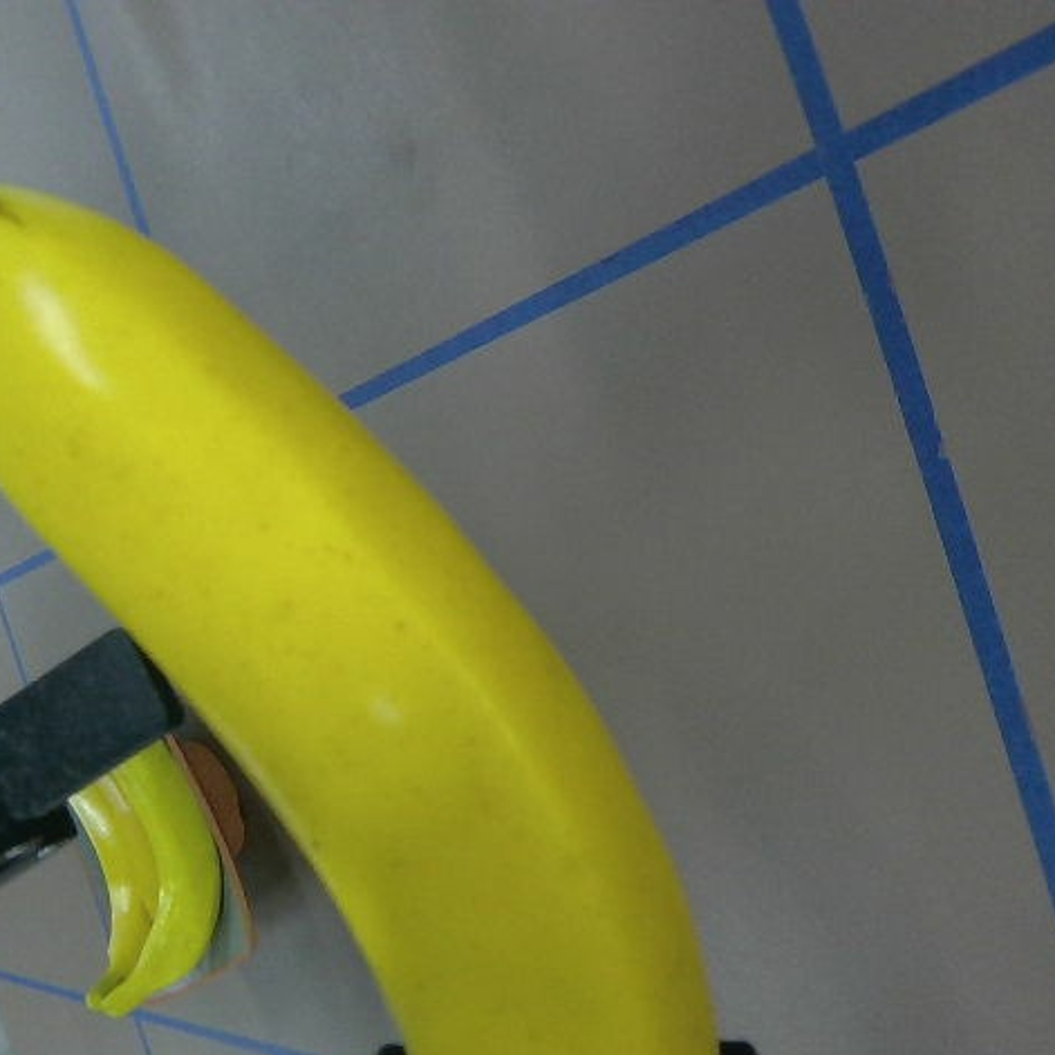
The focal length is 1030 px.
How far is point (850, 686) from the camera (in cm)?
37.4
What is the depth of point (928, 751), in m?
0.360
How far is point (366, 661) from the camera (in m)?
0.121
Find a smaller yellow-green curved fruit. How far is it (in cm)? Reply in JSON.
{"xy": [148, 778], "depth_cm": 64.8}
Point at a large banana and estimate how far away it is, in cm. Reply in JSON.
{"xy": [437, 760], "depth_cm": 12.2}
